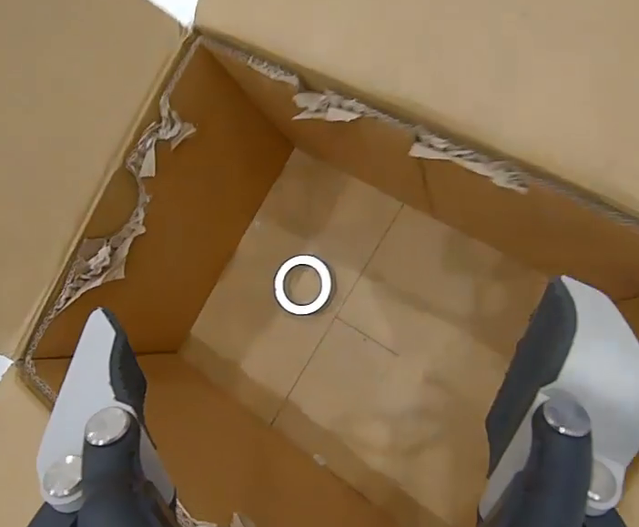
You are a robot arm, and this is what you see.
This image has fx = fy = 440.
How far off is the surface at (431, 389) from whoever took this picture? I'd estimate 34.1 cm.
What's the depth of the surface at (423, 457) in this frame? 33.8 cm or so.
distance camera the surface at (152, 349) It's roughly 38.7 cm from the lens.
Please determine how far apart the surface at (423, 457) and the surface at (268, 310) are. It comes to 17.3 cm.
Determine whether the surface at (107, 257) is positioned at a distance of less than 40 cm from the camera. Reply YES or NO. YES.
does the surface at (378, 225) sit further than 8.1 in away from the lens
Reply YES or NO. YES.
